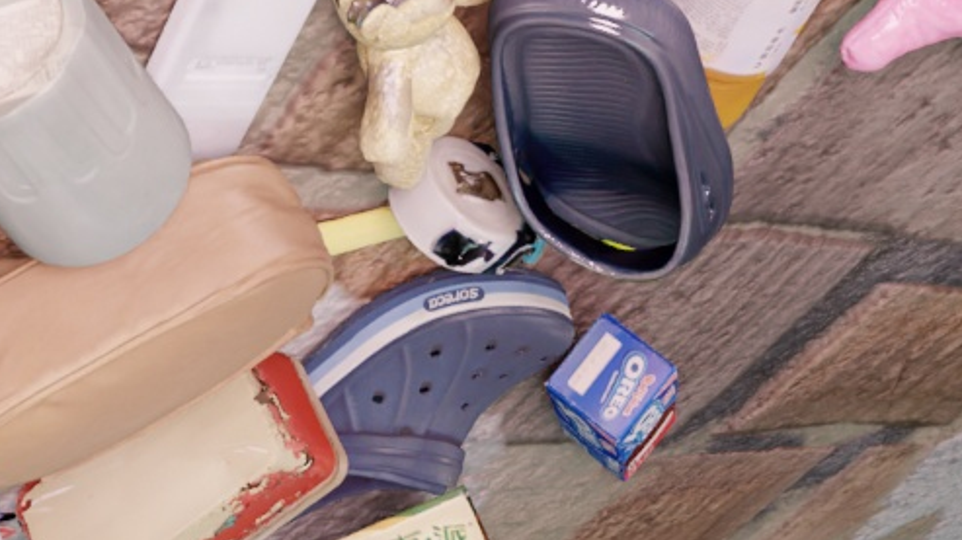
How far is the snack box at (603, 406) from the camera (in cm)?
108.8
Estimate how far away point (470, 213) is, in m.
0.856
